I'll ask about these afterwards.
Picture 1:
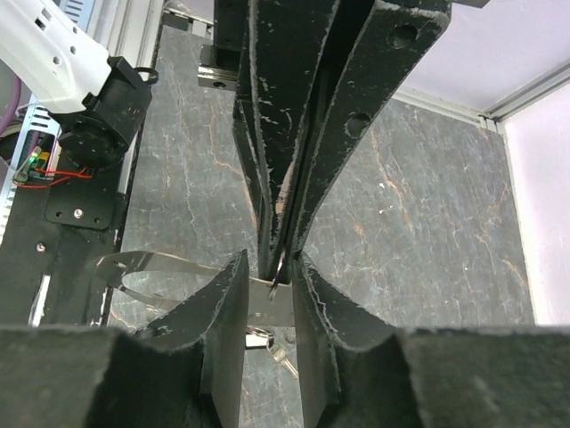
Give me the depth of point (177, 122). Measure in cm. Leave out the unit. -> 52.7
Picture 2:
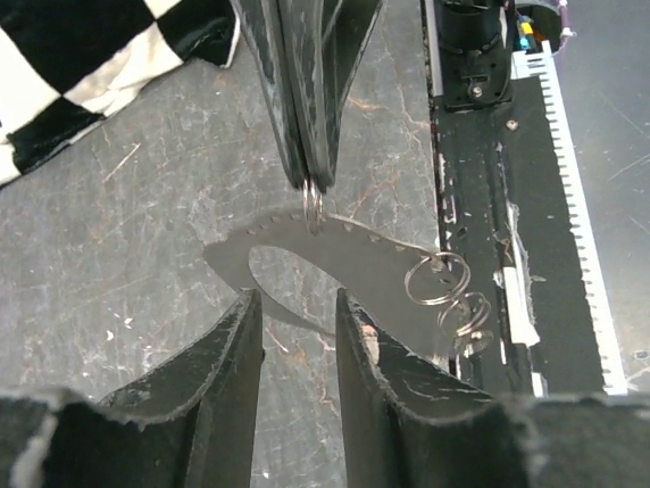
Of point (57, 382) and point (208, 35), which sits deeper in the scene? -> point (208, 35)
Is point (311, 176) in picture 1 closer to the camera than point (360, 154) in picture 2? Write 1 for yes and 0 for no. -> 1
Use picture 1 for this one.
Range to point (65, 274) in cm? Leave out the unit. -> 41.6
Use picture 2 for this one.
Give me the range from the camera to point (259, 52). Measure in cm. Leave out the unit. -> 12.8
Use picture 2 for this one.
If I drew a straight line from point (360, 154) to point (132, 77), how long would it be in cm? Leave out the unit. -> 33.6
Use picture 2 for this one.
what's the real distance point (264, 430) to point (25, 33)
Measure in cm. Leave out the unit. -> 53.0
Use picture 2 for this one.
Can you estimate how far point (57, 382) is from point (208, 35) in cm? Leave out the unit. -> 47.3
